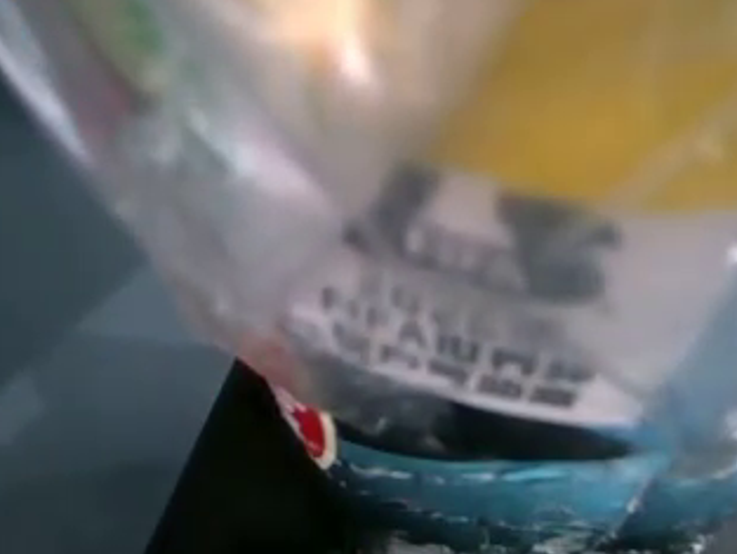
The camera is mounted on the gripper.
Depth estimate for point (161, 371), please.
25.5 centimeters
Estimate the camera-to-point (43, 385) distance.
24.5 centimeters
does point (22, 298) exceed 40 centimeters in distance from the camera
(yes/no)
No
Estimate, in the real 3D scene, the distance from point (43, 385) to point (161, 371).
3.5 centimeters
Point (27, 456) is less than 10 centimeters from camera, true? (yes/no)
No
